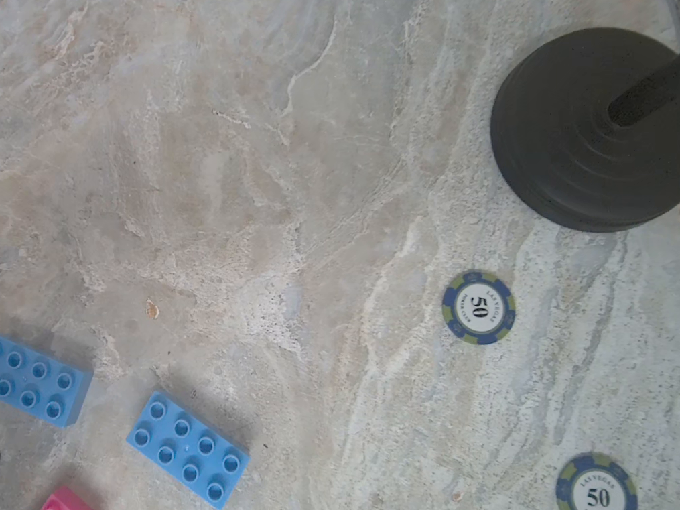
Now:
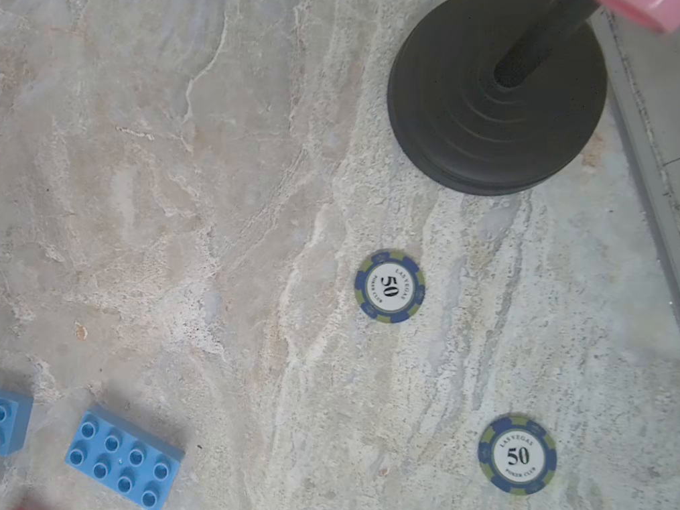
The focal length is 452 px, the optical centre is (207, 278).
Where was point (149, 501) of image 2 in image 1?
[214, 494]
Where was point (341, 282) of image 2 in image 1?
[429, 296]
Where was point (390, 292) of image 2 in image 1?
[479, 313]
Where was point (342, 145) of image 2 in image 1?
[441, 161]
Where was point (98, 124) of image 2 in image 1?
[194, 105]
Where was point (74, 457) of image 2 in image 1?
[139, 437]
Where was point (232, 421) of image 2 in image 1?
[302, 424]
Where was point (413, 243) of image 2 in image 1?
[505, 267]
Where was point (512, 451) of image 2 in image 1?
[593, 491]
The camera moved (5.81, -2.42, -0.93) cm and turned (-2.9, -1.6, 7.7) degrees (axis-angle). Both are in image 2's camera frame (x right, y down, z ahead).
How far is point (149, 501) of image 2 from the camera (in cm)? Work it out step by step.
Same point in image 1: (214, 494)
Lens distortion: small, but non-square pixels can throw off triangulation
Estimated depth ≈ 26.0 cm
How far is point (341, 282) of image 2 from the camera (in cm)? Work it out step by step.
Same point in image 1: (429, 296)
Lens distortion: small
Without the rotation = (429, 296) rotated by (2.9, 1.6, -7.7) degrees = (444, 242)
Parallax in x = 444 - 341 = 103 px
Pixels from centre = 444 - 207 = 237 px
Depth = (focal length · move right - pixels from centre · move ahead) / parallax = (452 · 5.81 - 237 · (-0.93)) / 103 = (2626.12 - (-220.41)) / 103 = 2846.53 / 103 = 27.6 cm
